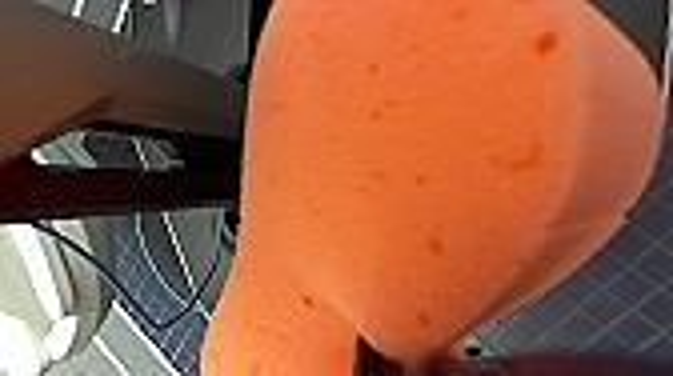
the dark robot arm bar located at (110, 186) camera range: 150 mm
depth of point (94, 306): 505 mm
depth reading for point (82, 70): 123 mm
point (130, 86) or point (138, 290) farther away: Point (138, 290)
